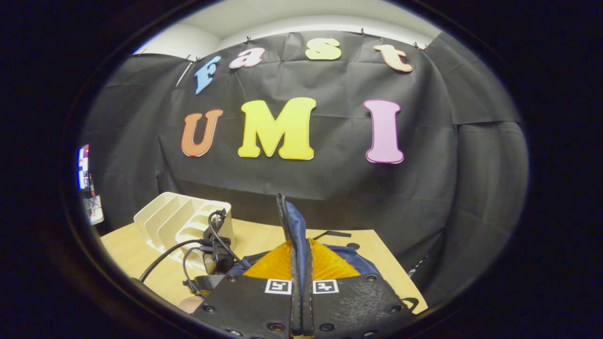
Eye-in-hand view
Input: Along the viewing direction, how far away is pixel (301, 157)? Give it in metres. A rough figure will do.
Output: 0.64 metres, roughly.
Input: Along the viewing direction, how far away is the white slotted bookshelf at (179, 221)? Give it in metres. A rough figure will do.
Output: 0.37 metres, roughly.
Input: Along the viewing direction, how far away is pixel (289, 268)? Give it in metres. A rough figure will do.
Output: 0.09 metres, roughly.
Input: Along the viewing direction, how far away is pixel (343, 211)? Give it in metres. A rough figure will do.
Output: 0.65 metres, roughly.
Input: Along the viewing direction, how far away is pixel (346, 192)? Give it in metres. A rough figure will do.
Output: 0.62 metres, roughly.
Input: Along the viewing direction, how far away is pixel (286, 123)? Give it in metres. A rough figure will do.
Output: 0.63 metres, roughly.
